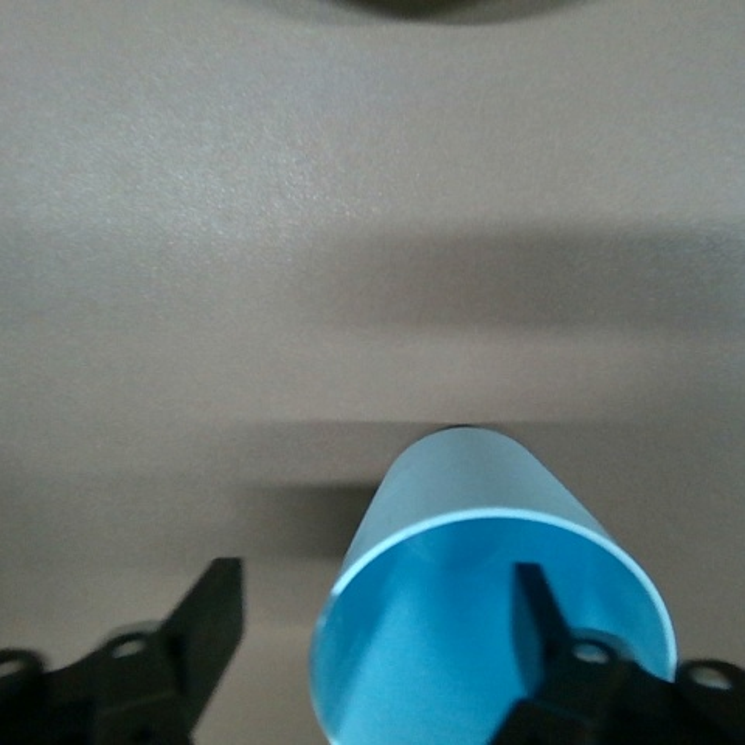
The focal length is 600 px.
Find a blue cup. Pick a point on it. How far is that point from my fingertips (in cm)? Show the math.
Where the fingertips would meet: at (376, 606), depth ≈ 16.4 cm
Blue cup: at (415, 666), depth ≈ 17.0 cm
Forward = object depth - fingertip depth = 17.0 - 16.4 = 0.6 cm
Right of the fingertips ≈ 1.0 cm
Down from the fingertips ≈ 1.9 cm
Total distance = sqrt(forward^2 + right^2 + down^2) = sqrt(0.6^2 + 1.0^2 + 1.9^2) = 2.2 cm
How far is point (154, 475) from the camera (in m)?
0.203
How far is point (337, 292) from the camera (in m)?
0.188
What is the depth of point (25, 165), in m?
0.180
